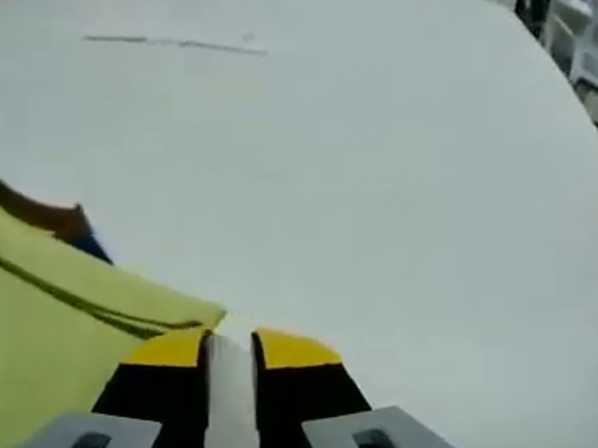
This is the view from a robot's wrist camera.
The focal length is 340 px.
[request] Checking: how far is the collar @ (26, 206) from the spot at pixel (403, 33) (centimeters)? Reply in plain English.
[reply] Roughly 48.5 centimetres in a straight line.
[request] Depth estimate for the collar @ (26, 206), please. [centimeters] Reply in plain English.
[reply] 18.7 centimetres, roughly.
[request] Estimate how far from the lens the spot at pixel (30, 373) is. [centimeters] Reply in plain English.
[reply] 12.1 centimetres from the camera.
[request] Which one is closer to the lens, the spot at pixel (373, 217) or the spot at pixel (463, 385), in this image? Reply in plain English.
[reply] Should be the spot at pixel (463, 385).
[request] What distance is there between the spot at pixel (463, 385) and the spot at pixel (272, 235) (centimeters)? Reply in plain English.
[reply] Best guess: 13.7 centimetres.
